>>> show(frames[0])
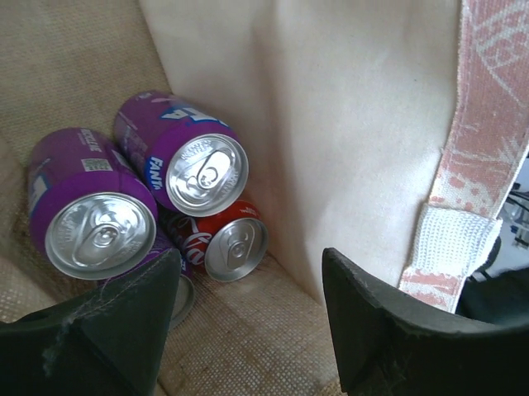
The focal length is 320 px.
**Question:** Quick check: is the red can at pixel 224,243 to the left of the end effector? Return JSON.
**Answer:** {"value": true}

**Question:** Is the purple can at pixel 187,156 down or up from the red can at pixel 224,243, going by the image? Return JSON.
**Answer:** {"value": "up"}

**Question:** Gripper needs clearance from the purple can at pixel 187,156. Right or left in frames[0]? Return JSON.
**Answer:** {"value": "right"}

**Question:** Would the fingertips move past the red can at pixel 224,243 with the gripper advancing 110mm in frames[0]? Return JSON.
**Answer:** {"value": true}

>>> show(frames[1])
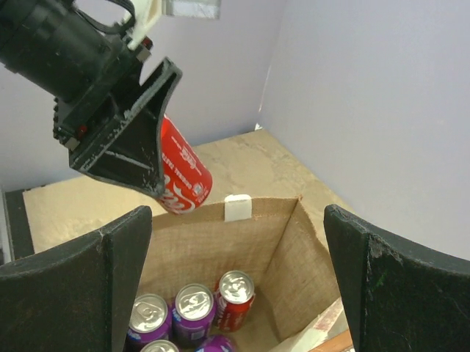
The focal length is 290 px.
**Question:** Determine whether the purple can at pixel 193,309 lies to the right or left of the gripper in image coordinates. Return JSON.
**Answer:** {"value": "left"}

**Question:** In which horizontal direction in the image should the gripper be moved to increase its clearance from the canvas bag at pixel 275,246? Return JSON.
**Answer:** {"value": "left"}

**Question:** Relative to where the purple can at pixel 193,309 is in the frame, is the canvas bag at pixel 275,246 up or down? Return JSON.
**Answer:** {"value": "up"}

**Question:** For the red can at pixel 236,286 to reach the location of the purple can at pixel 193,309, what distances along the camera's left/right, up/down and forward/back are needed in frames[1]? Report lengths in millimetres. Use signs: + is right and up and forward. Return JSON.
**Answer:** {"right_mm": -61, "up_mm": -22, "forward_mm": -33}

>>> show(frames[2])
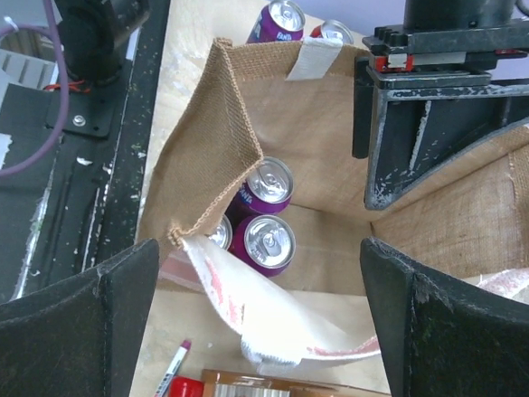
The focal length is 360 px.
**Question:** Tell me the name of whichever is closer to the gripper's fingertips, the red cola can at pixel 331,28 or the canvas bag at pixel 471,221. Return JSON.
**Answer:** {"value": "canvas bag"}

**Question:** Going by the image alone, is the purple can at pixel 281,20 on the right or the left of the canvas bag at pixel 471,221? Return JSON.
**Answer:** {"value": "left"}

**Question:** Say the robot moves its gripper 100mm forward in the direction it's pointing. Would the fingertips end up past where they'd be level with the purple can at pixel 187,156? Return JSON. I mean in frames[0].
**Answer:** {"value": true}

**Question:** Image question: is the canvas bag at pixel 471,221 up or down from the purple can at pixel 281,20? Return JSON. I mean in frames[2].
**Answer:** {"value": "down"}

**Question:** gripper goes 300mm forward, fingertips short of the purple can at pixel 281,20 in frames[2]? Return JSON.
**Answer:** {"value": true}

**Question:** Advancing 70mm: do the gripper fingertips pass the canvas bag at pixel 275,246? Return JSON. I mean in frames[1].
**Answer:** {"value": false}

